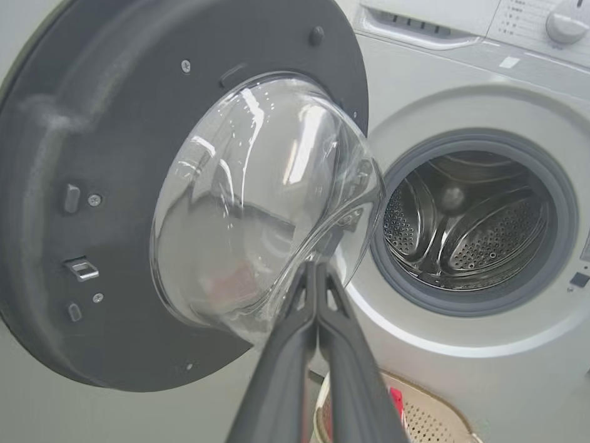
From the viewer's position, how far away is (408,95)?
461 mm

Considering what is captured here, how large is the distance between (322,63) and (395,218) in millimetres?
372

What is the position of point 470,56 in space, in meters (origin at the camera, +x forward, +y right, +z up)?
(0.403, 0.244, 0.228)

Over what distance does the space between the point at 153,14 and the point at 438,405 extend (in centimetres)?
71.5

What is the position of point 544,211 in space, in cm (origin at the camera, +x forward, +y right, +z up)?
(45.1, 39.0, 1.5)

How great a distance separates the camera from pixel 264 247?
26.1 centimetres

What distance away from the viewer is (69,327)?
20.8 centimetres

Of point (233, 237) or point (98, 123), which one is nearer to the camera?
point (98, 123)

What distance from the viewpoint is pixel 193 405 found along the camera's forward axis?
597mm

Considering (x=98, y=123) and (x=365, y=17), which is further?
(x=365, y=17)

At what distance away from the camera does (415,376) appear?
59.6 centimetres

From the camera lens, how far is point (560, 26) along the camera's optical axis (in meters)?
0.342

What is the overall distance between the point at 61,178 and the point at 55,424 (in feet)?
1.827

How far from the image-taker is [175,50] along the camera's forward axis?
18.3 cm

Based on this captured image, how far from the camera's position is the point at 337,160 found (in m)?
0.294

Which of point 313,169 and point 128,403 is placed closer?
point 313,169

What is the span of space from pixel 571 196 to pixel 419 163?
222mm

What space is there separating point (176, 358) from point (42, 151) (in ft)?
0.772

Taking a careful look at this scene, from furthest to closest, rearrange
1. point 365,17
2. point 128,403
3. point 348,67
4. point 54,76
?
1. point 128,403
2. point 365,17
3. point 348,67
4. point 54,76

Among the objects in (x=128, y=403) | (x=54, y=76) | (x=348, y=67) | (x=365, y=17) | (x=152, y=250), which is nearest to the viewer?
(x=54, y=76)

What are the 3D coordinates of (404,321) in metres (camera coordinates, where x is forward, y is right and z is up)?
(0.591, 0.215, -0.197)

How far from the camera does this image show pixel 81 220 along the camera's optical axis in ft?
0.603

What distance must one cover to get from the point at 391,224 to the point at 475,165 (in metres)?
0.180
